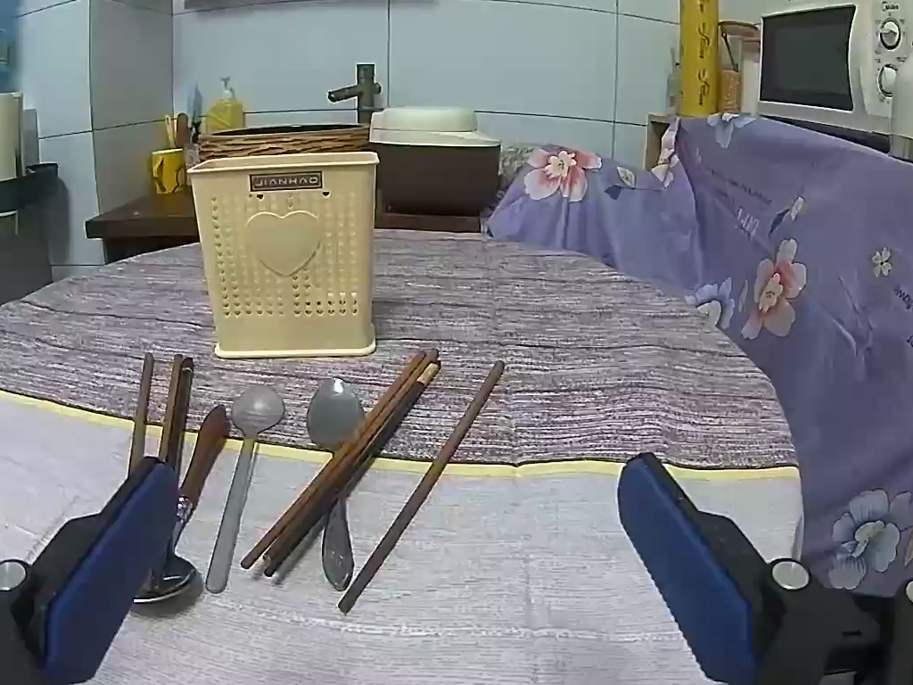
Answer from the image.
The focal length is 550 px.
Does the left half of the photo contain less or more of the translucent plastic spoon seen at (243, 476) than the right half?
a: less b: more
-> b
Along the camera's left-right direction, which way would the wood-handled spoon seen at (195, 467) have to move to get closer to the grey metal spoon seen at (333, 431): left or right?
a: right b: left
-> a
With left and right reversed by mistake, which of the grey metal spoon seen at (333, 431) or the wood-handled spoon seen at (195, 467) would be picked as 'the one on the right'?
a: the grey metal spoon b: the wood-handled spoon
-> b
